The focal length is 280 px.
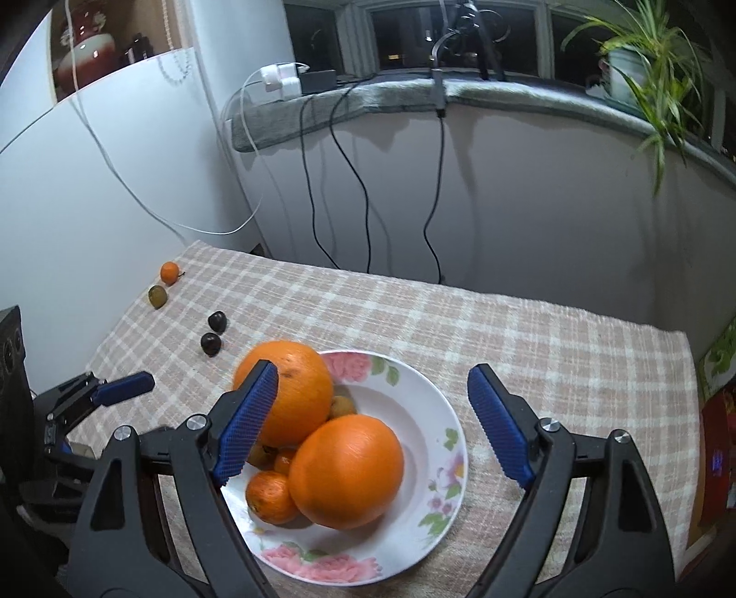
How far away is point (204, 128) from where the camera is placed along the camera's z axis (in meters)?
0.440

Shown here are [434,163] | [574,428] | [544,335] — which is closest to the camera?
[574,428]

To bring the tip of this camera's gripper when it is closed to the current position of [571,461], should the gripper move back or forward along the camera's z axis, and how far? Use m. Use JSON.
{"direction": "back", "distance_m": 0.078}

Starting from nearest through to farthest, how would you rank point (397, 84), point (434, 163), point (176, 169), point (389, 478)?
1. point (389, 478)
2. point (397, 84)
3. point (434, 163)
4. point (176, 169)

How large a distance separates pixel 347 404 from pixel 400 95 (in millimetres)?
374

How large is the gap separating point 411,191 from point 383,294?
0.211 m

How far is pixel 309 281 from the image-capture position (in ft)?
1.125

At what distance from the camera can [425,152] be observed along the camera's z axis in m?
0.375

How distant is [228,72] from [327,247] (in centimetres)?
47.5

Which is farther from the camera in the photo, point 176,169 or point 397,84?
point 176,169

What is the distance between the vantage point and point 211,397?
0.789 ft

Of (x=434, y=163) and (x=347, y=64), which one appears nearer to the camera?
(x=434, y=163)

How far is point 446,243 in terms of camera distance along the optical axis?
0.472m

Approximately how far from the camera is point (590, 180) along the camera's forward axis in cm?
28.2

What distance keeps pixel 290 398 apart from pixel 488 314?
8.01 inches

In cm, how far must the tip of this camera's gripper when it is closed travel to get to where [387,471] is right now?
6.2

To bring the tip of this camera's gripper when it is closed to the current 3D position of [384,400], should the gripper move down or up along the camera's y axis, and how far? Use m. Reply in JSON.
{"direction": "down", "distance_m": 0.047}

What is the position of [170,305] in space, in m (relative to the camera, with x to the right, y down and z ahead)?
(-0.308, 0.022, 0.357)

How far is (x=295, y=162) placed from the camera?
0.477 meters

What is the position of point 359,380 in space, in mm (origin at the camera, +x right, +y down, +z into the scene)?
(-10, 70, 215)

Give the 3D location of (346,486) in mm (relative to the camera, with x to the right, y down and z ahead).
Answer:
(-13, 101, 121)

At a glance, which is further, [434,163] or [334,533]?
[434,163]

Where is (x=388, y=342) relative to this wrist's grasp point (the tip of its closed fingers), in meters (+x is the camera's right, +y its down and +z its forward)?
(0.015, 0.012, 0.134)

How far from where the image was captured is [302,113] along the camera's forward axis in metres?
0.387

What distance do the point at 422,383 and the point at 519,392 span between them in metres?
0.089

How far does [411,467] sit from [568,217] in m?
0.391

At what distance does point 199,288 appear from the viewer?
1.220 ft
